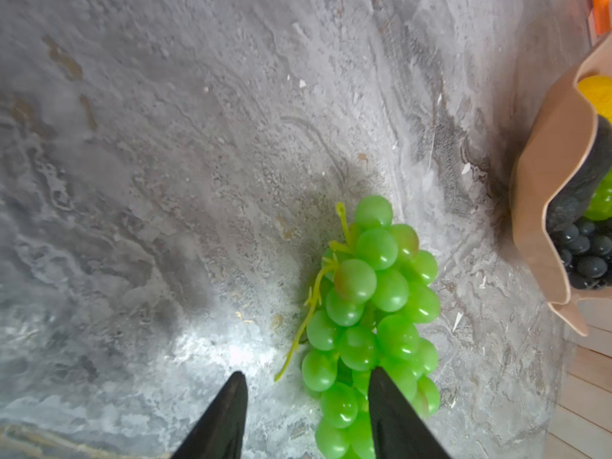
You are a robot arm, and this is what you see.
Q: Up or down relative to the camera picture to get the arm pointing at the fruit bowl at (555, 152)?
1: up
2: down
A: 1
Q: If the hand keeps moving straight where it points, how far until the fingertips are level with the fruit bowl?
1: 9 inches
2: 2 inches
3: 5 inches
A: 3
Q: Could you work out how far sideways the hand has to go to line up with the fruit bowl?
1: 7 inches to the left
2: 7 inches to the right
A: 2
